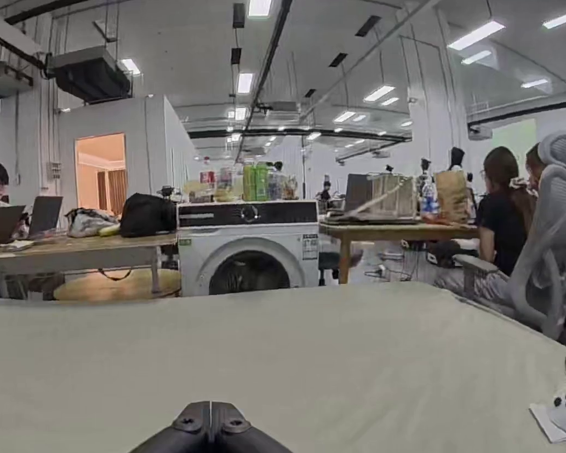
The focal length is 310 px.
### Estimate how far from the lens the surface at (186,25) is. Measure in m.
6.01 m

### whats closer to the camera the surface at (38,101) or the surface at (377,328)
The surface at (377,328)

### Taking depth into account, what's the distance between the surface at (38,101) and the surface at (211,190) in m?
5.62 m

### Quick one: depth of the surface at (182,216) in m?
1.20 m

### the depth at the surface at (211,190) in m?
1.44 m

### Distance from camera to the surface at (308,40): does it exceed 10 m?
No

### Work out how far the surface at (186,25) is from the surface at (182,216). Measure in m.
6.84 m

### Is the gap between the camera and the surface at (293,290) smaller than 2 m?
Yes

